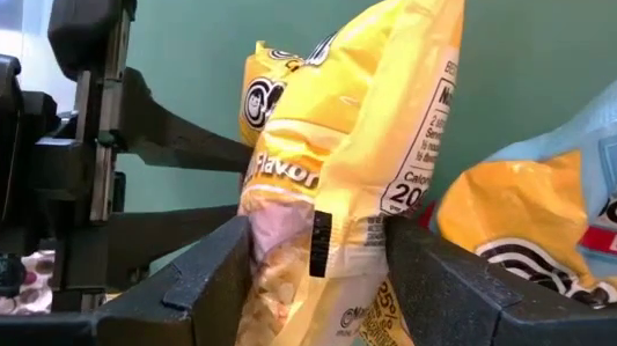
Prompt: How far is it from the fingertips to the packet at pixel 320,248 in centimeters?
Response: 2 centimeters

